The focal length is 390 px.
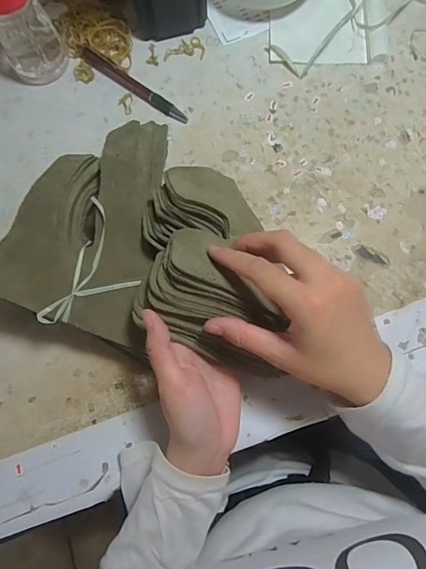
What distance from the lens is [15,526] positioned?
0.311 metres

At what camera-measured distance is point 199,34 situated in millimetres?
431

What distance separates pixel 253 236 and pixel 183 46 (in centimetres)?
27.2

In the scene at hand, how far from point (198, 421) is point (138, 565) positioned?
118 millimetres

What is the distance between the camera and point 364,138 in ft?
1.283

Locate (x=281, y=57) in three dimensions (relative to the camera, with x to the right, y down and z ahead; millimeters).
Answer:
(72, -238, 413)

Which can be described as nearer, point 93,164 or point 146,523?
point 146,523

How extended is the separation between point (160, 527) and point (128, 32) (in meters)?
0.471

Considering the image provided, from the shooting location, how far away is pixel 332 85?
40.9 centimetres

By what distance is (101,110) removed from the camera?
1.343 ft

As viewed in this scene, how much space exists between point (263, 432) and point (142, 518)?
0.361 ft

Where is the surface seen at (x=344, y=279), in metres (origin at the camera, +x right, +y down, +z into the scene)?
(0.083, -0.003, 0.250)

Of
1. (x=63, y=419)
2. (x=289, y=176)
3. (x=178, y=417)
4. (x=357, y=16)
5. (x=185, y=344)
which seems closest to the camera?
(x=178, y=417)

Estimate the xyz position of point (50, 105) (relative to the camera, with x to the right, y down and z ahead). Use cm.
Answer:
(-17.0, -18.7, 41.3)

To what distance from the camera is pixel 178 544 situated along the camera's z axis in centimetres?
28.4

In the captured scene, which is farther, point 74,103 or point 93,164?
point 74,103

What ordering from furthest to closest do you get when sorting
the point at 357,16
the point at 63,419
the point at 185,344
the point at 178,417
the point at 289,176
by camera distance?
1. the point at 357,16
2. the point at 289,176
3. the point at 63,419
4. the point at 185,344
5. the point at 178,417

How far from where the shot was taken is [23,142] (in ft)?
1.313

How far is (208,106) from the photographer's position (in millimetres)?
408

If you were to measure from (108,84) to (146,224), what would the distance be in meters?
0.200

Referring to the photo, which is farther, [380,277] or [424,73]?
[424,73]

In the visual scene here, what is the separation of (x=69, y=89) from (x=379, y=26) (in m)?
0.329

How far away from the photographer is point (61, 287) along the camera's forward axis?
1.004 feet
